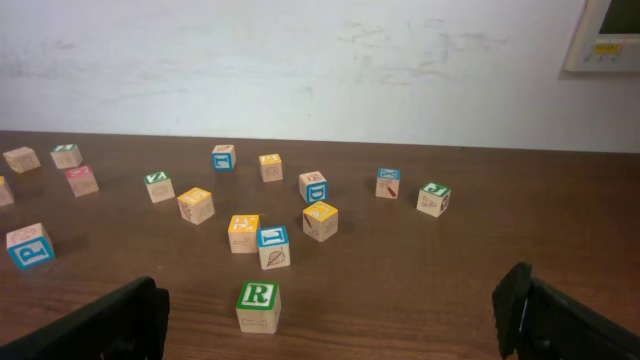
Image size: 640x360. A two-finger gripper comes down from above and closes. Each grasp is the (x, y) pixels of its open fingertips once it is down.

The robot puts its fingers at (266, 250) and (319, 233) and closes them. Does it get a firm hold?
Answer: No

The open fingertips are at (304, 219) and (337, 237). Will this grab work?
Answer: Yes

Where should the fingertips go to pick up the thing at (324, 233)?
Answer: [[293, 236], [345, 219]]

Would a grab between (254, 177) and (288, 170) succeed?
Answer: Yes

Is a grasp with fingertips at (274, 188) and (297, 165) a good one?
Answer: No

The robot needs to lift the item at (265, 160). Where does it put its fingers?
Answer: [[254, 176], [287, 171]]

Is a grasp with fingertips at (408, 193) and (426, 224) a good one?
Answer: No

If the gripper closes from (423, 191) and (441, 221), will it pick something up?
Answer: Yes

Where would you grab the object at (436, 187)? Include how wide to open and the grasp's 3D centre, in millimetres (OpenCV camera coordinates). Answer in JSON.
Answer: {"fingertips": [[414, 197], [452, 212]], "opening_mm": 53, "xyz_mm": [152, 34, 426]}

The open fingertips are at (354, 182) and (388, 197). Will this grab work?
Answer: No

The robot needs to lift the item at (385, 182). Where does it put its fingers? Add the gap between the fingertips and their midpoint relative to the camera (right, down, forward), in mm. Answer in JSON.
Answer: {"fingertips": [[368, 186], [404, 190]], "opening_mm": 51, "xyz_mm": [99, 14, 463]}

